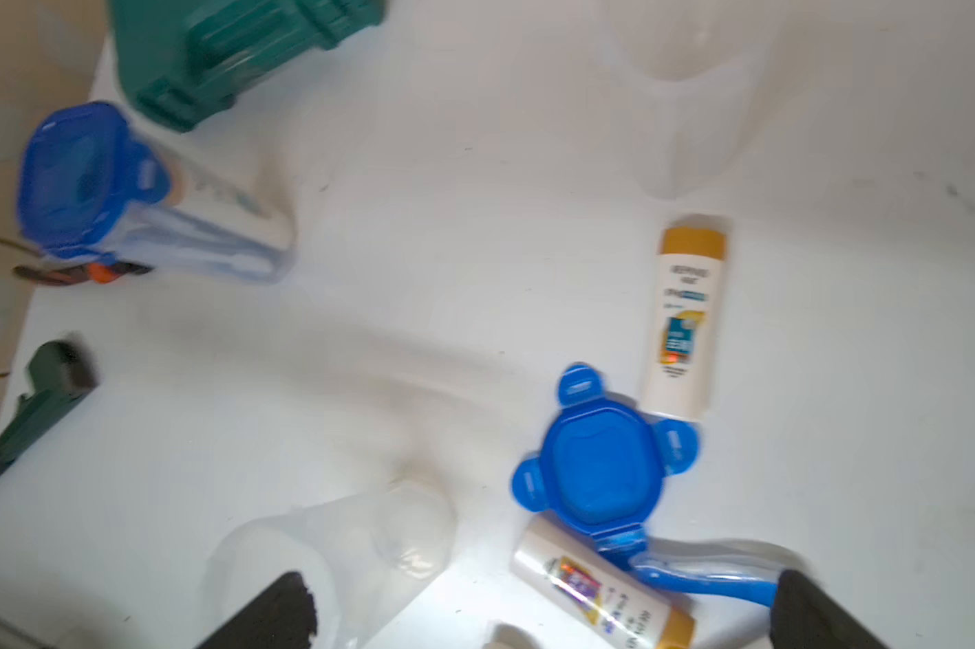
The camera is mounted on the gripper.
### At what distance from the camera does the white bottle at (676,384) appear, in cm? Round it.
About 31cm.

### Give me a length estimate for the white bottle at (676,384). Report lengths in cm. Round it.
About 12cm.

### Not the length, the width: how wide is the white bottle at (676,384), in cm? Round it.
About 4cm.

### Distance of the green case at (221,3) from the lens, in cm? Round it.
About 39cm.

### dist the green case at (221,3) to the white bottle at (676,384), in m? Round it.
About 0.47m.

